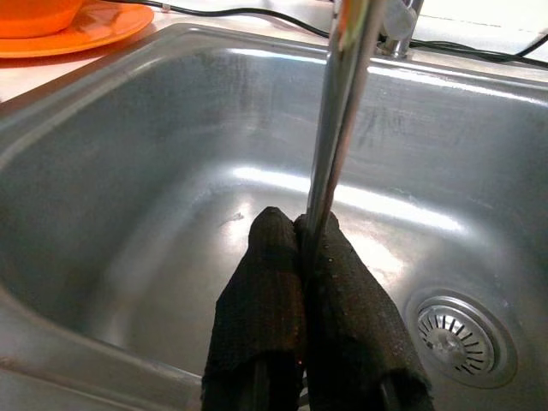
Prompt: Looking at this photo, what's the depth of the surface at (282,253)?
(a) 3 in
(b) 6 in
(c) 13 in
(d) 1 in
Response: (a)

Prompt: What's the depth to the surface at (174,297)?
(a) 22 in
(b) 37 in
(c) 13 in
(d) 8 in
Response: (c)

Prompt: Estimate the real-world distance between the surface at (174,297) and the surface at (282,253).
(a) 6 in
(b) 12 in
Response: (b)

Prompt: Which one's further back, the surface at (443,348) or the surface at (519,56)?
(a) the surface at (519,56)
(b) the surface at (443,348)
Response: (a)

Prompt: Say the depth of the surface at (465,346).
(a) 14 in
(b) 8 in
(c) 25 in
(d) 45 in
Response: (a)

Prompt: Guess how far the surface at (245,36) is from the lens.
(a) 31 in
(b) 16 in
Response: (b)

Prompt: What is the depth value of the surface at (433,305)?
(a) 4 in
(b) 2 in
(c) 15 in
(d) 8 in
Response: (c)

